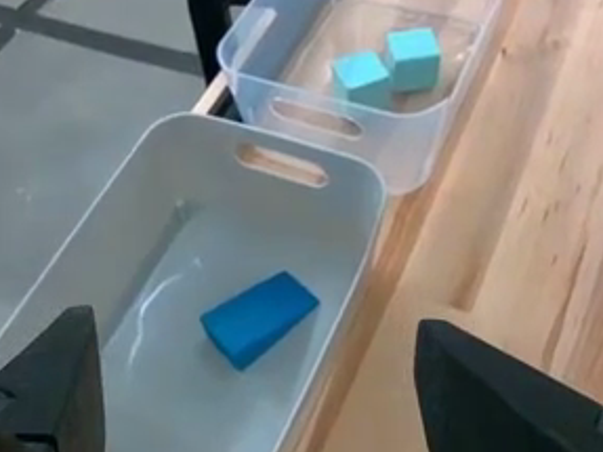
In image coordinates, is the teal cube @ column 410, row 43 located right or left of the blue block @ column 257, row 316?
right
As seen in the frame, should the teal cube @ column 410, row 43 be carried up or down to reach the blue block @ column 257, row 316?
down
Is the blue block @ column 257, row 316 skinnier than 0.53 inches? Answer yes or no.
no
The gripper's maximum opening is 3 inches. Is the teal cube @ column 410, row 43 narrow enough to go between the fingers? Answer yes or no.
yes
